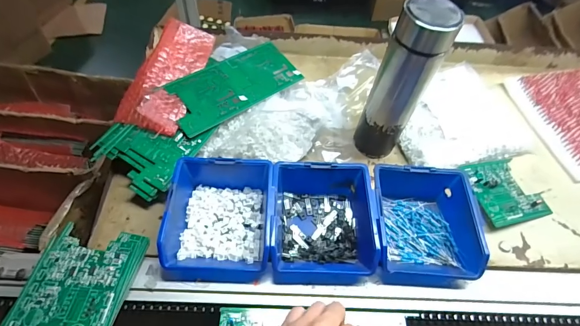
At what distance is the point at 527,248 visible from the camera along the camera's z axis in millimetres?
446

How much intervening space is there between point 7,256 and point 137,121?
0.696 ft

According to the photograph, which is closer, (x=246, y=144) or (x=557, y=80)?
(x=246, y=144)

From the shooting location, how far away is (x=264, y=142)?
0.480 m

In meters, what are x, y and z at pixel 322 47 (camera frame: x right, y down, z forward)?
(0.059, -0.214, 0.620)

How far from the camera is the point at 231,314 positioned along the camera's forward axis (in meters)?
0.365

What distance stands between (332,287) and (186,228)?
18.9cm

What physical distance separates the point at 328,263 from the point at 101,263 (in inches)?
9.88

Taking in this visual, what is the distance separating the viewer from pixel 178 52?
510mm

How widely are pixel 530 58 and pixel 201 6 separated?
1353 millimetres

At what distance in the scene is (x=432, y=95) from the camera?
1.766 ft

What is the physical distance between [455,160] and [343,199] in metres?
0.177

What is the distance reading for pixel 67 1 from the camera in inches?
75.09

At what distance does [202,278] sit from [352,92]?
36.7 centimetres

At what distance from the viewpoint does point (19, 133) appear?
25.05 inches

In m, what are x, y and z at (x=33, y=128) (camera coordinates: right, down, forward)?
(-0.485, -0.066, 0.633)

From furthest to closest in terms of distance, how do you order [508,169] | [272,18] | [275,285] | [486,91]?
[272,18], [486,91], [508,169], [275,285]

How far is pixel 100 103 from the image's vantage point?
2.321 feet

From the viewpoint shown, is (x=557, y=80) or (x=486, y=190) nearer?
(x=486, y=190)

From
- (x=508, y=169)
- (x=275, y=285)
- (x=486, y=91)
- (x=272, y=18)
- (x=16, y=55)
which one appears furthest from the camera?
(x=16, y=55)

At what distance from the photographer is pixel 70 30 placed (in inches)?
74.19

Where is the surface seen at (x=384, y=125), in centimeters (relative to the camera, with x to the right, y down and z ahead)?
(12.8, -5.1, 45.4)

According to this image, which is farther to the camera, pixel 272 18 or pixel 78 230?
pixel 272 18
